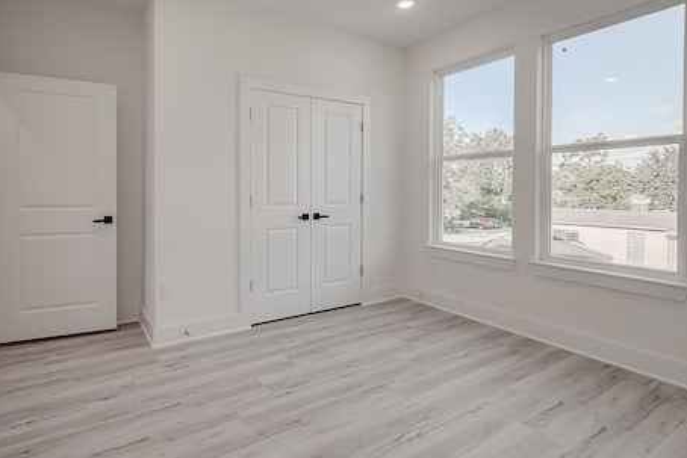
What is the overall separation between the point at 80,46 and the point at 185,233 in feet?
6.29

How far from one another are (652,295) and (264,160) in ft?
9.85

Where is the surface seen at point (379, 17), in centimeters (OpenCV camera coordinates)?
(32, -200, 355)

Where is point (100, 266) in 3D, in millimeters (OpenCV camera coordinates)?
(-2079, 316, 3167)

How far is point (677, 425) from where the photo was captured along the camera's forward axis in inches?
89.7

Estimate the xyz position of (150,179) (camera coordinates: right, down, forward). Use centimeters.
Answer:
(-157, -41, 298)

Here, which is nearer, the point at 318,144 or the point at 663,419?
the point at 663,419

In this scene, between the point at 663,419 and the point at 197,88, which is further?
the point at 197,88

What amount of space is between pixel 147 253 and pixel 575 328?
3459mm

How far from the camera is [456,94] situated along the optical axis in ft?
13.3

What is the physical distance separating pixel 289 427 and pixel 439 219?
279 cm

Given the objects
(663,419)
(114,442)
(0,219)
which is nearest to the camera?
(114,442)

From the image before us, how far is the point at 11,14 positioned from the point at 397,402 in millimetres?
4055

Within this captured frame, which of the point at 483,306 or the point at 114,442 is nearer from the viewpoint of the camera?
the point at 114,442

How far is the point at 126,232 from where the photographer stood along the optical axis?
3418 millimetres

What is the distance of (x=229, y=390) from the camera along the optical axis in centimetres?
239

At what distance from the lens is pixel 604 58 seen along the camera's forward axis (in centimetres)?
300

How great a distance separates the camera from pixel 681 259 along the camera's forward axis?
107 inches

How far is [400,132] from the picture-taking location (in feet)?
14.6

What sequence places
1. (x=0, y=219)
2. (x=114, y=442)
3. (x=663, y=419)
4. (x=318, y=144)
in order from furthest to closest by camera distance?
(x=318, y=144)
(x=0, y=219)
(x=663, y=419)
(x=114, y=442)

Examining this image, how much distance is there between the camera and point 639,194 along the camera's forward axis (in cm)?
290

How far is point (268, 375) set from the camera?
260cm

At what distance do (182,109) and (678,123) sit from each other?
3.48m
